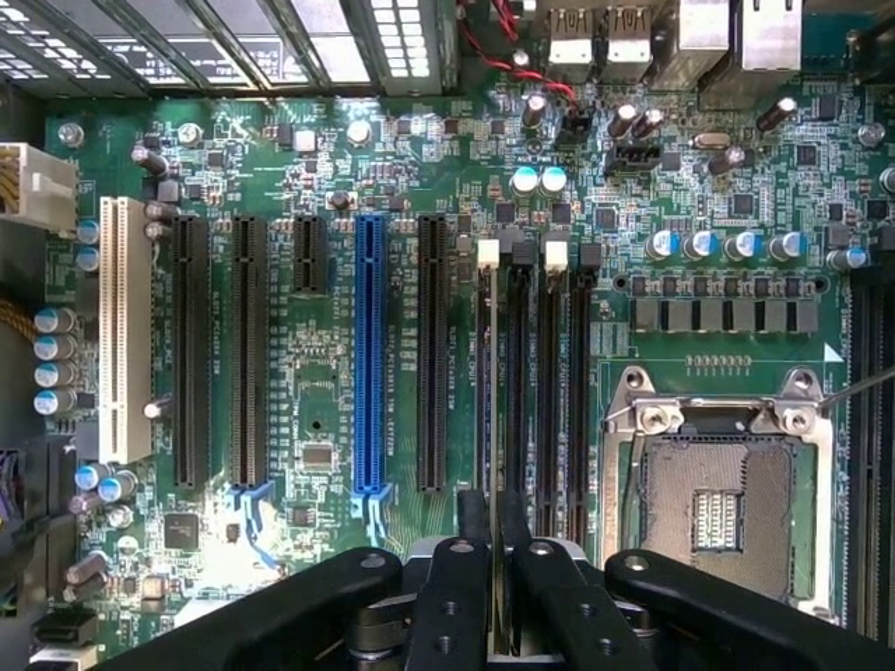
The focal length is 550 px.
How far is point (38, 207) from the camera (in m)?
0.171
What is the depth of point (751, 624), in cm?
8.2
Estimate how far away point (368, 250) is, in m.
0.177
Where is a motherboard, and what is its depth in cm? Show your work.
Position in the image: (386, 306)
Edge pixels: (70, 378), (849, 342)
Span in the image = √((849 - 70)² + (378 - 342)²) = 780 px
Real span ≈ 26.4 cm
Distance from the camera = focal length · real span / span in the image = 550 · 26.4 / 780 = 18.6 cm
